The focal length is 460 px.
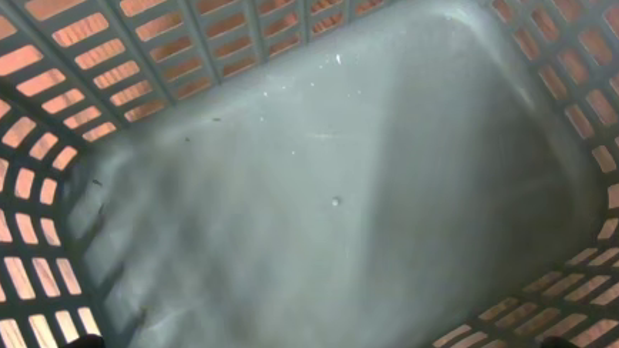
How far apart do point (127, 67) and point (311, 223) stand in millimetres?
155

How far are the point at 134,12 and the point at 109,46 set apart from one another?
0.025 meters

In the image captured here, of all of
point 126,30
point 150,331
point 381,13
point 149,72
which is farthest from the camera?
point 381,13

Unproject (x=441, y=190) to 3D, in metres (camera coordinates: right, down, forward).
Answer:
(0.096, 0.012, 0.337)

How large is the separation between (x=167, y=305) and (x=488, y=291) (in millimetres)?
224

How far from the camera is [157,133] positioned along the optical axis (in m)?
0.338

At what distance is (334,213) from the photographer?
332mm

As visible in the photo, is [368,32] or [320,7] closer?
[320,7]

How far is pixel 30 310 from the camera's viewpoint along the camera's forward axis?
0.253 m

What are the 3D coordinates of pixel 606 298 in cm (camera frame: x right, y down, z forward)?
(16.6, 7.0, 25.0)

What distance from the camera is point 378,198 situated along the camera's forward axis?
0.335 metres

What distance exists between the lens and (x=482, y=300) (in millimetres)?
318

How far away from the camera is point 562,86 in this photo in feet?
1.089

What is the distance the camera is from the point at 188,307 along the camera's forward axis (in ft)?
1.037

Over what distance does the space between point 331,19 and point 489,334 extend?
0.232 meters

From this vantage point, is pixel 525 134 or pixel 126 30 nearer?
pixel 126 30

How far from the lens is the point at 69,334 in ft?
0.898

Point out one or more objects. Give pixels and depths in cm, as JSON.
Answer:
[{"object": "grey basket", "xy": [330, 211], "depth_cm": 33.2}]
